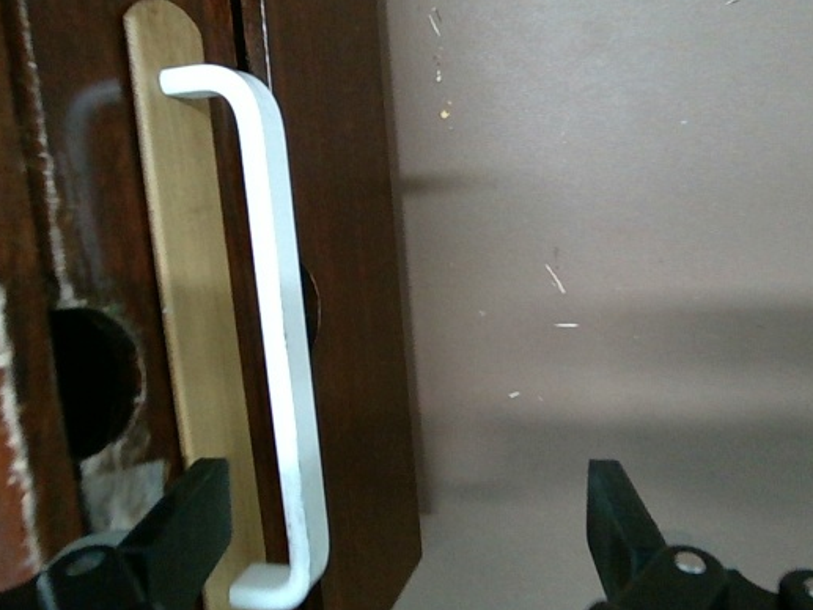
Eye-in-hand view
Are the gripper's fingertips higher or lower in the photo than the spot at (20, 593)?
higher
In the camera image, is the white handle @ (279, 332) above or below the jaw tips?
above
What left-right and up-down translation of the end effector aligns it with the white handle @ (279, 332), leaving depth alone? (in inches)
left by 1.4, up by 1.5
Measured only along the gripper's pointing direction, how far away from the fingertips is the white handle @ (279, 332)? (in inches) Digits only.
0.3
